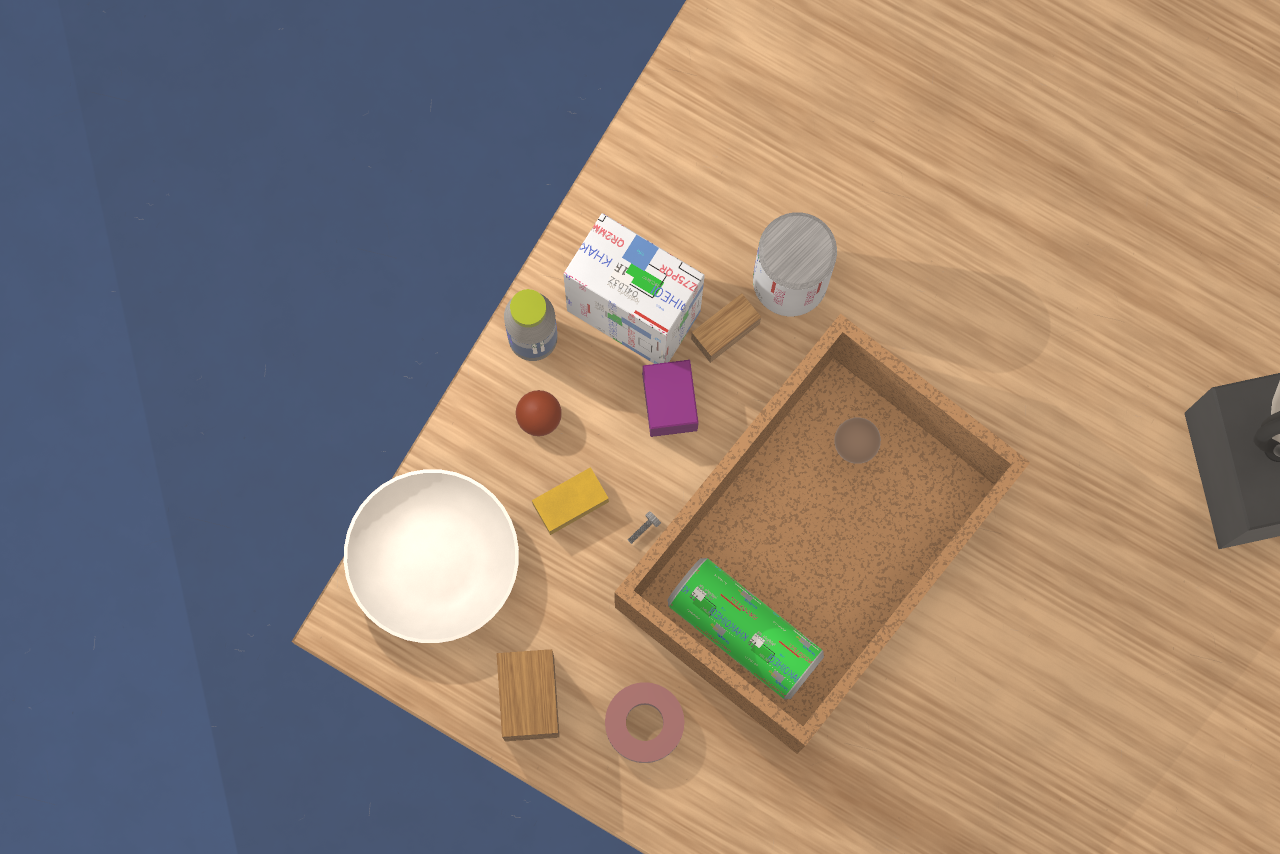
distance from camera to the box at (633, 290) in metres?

about 2.47 m

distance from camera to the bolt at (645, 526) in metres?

about 2.58 m

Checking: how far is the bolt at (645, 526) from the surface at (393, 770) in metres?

about 0.95 m

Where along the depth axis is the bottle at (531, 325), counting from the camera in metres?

about 2.50 m

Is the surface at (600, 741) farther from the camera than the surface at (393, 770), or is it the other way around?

the surface at (393, 770)

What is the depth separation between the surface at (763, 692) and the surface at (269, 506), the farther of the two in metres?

about 0.92 m

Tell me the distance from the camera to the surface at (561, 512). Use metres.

about 2.57 m

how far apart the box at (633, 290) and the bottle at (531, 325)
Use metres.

about 0.09 m

